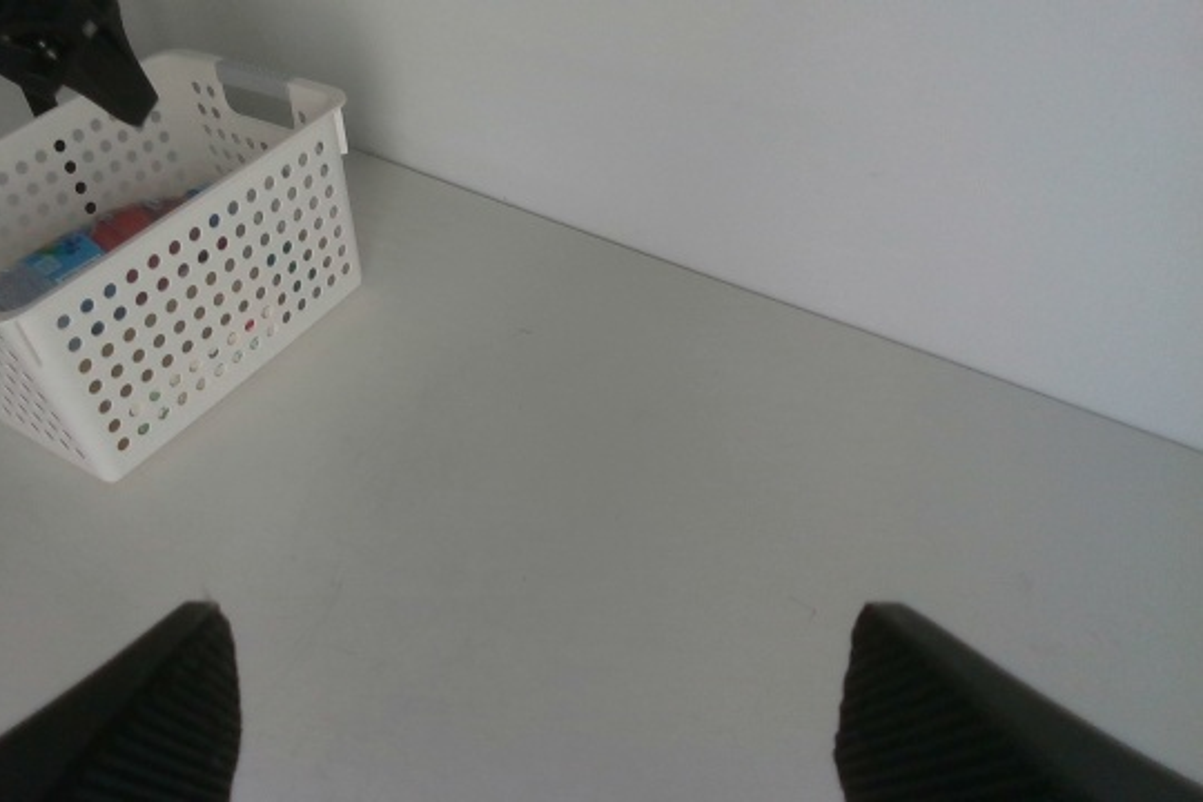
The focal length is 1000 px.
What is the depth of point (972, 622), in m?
0.475
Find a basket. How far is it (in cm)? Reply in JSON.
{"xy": [101, 366], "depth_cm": 56.7}
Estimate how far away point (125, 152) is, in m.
0.736
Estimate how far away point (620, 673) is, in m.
0.476
